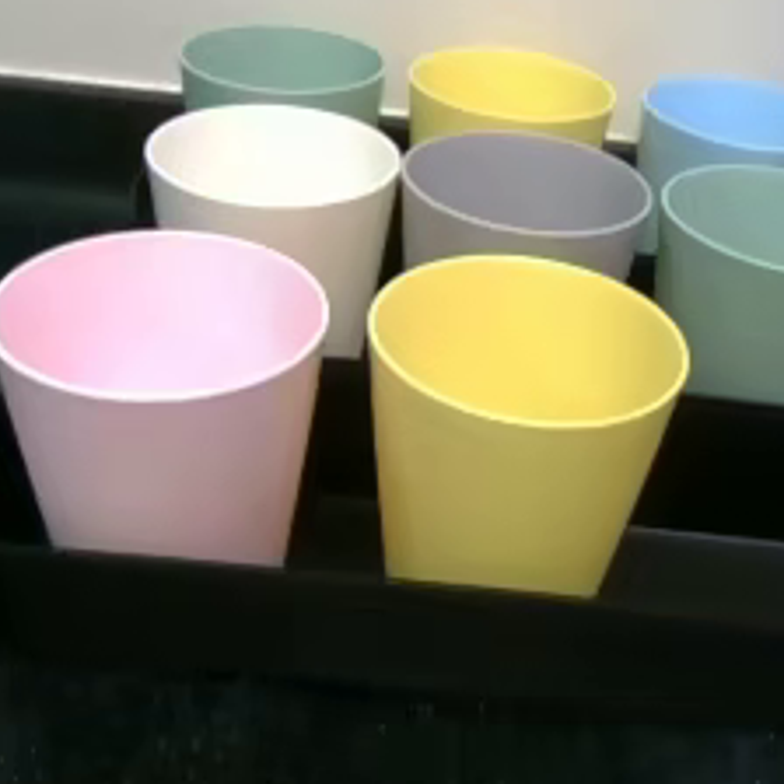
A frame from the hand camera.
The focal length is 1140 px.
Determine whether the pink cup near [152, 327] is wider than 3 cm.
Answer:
yes
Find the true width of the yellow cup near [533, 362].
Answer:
approx. 6.6 cm
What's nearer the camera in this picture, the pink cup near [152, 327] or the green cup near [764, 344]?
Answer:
the pink cup
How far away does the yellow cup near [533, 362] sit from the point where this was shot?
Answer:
approx. 30.4 cm
